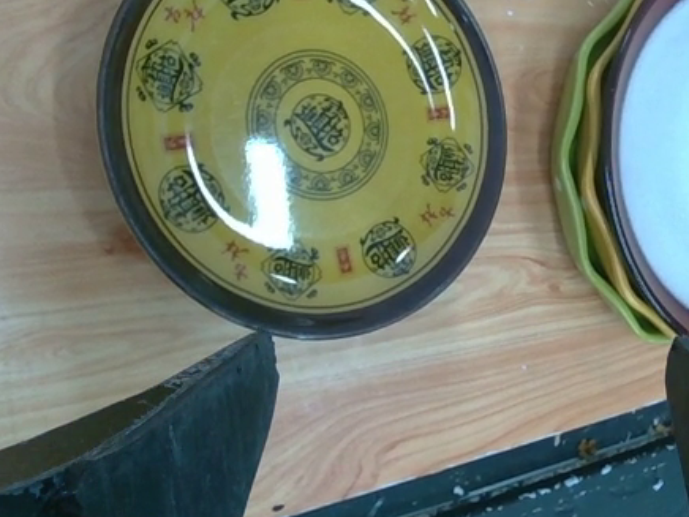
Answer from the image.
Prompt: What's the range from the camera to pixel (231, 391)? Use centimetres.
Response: 12.7 centimetres.

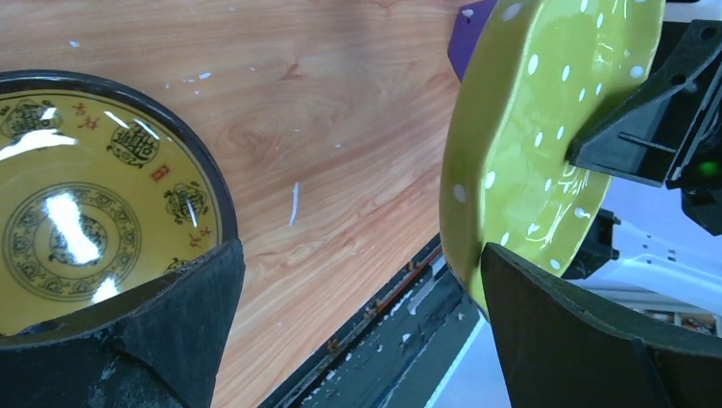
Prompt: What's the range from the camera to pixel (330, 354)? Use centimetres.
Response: 33.2 centimetres.

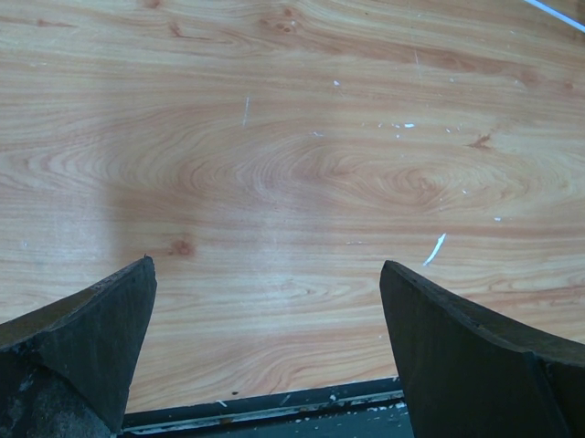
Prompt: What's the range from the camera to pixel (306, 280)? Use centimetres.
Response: 29.9 centimetres.

